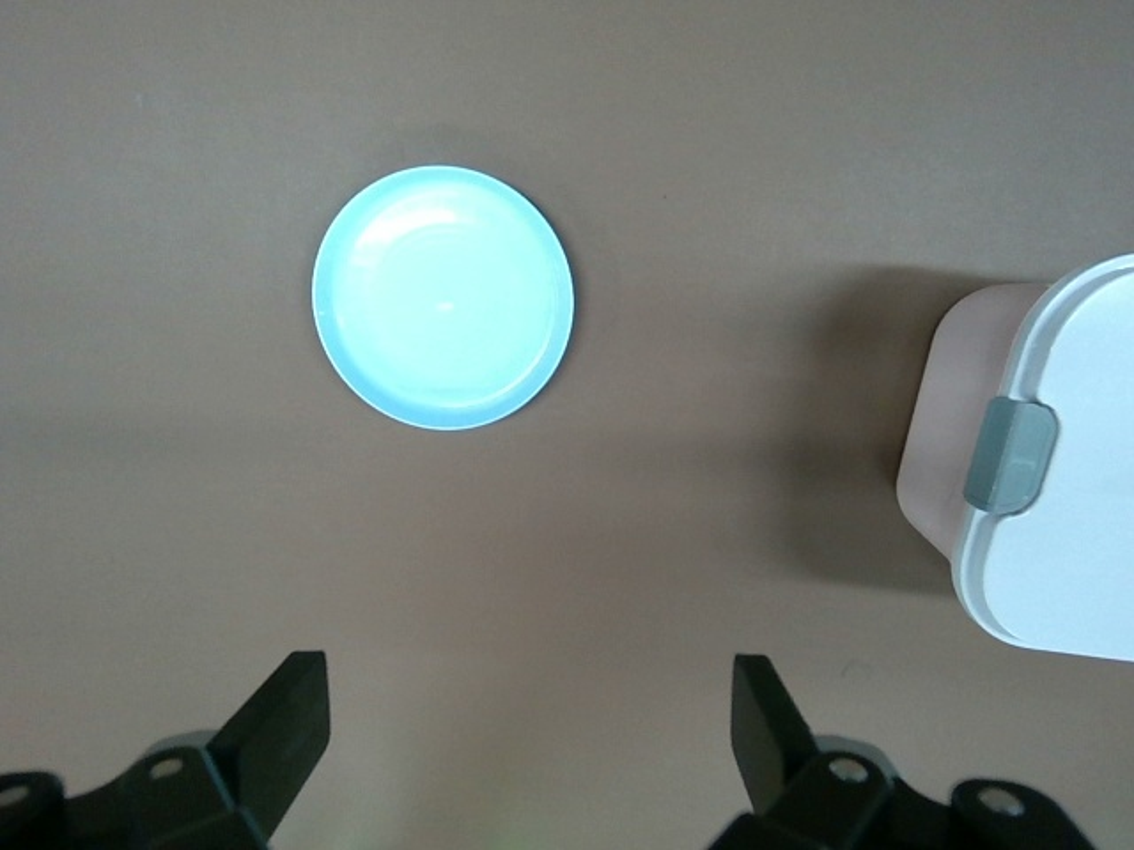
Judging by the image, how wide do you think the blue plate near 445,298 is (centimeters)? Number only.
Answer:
18.7
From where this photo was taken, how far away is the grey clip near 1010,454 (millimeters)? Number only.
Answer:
377
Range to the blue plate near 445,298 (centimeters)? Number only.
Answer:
49.9
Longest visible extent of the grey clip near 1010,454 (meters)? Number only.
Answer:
0.067
